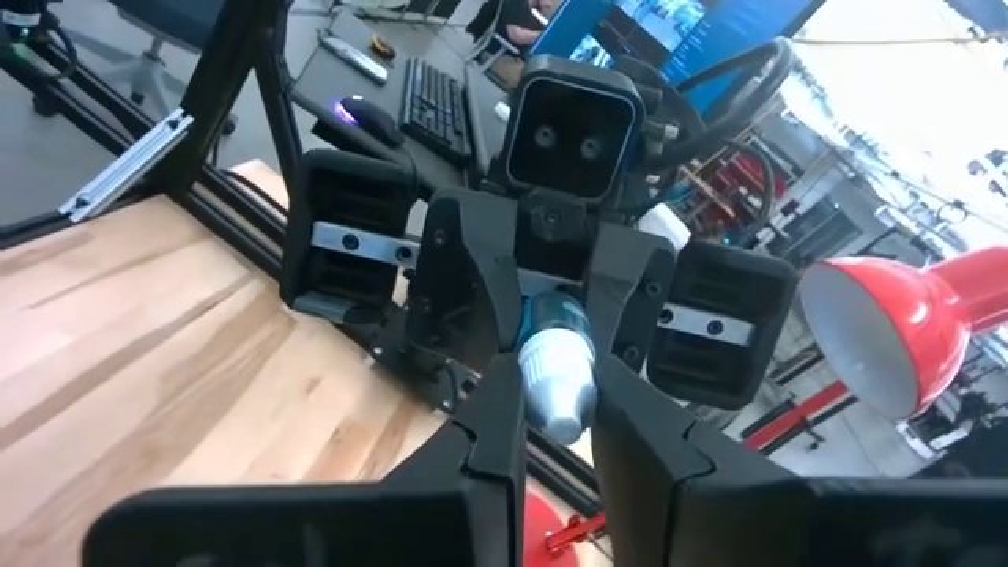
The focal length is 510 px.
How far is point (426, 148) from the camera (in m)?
1.020
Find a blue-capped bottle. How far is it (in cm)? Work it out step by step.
Pixel: (555, 337)
Edges: (522, 369), (593, 366)
Apparent size = √((593 - 522)² + (369 - 366)²) = 71 px
True size ≈ 1.3 cm
Distance from the camera = focal length × true size / apparent size = 510 × 1.3 / 71 = 9.3 cm
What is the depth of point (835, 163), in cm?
427.0
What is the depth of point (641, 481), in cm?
6.9
